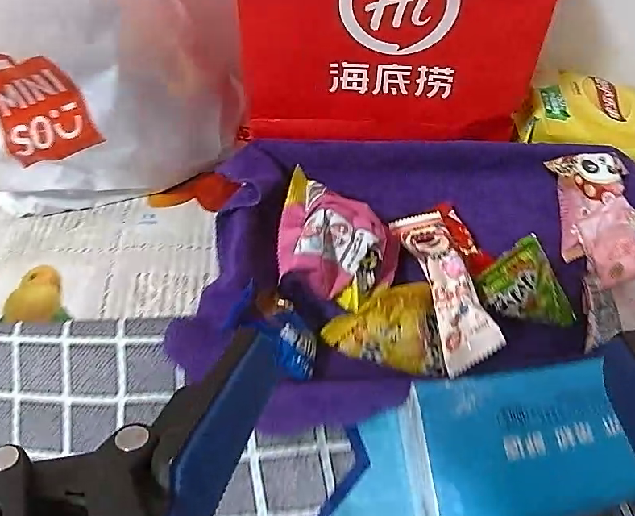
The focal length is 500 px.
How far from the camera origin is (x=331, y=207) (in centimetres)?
29.3

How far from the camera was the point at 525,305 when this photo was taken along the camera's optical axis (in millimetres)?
304

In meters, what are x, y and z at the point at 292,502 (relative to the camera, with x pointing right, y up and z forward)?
(-0.021, -0.140, 0.262)

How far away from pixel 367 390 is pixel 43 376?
0.727 feet

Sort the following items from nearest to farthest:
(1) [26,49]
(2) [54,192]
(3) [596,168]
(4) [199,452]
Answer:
(4) [199,452]
(1) [26,49]
(3) [596,168]
(2) [54,192]

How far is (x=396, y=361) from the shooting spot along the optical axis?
0.936ft

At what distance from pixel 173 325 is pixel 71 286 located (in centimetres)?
13.2

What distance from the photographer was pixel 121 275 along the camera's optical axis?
35.9cm

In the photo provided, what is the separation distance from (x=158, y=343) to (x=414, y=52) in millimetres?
270

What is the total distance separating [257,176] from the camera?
36.1 centimetres

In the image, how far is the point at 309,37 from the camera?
12.98 inches

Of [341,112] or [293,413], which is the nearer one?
[293,413]

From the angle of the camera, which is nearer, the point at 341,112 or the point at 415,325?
the point at 415,325

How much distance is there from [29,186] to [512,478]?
40.4 centimetres

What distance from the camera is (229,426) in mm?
95

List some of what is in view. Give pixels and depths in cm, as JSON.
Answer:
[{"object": "blue tissue pack", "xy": [529, 452], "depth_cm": 21.5}, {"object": "purple cloth", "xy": [417, 172], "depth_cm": 40.1}, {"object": "white plastic bag", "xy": [37, 34], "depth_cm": 25.5}]

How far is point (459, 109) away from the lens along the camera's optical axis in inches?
14.52

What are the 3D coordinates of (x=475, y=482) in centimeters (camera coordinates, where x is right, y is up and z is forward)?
(6.9, -10.9, 21.1)
